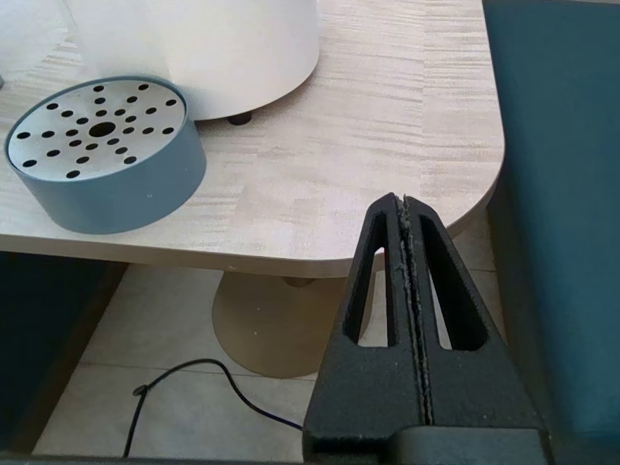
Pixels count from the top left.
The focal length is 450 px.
Q: distance between the round perforated drip tray at (102, 152) and the spot at pixel (264, 340)? No need to be exact. Use a full sentence. Answer: A straight line from the round perforated drip tray at (102, 152) to the spot at pixel (264, 340) would be 77 cm long.
The round perforated drip tray at (102, 152) or the spot at pixel (131, 81): which one is farther away from the camera? Use a full sentence. Answer: Comparing the round perforated drip tray at (102, 152) with the spot at pixel (131, 81), the object at greater depth is the spot at pixel (131, 81).
What is the distance between the camera and the spot at pixel (264, 340)? No need to be exact. Use a full sentence. Answer: Along the camera's viewing axis, the spot at pixel (264, 340) is 102 cm out.
How far from the camera would you say the spot at pixel (310, 247) is? No need to be exact. Use a full sentence. Answer: The camera's distance to the spot at pixel (310, 247) comes out to 30 cm.
Tell me the distance from the camera to the spot at pixel (331, 259). No need to be exact. Use a full sentence. Answer: Measured from the camera, the spot at pixel (331, 259) is 29 cm away.
What's the range from the camera to the spot at pixel (543, 120)? No need to be exact. Use a full sentence. Answer: The spot at pixel (543, 120) appears at a camera distance of 82 cm.
From where the camera sits, does the spot at pixel (222, 330) lie nearer than the spot at pixel (66, 107)? True or false? Answer: false
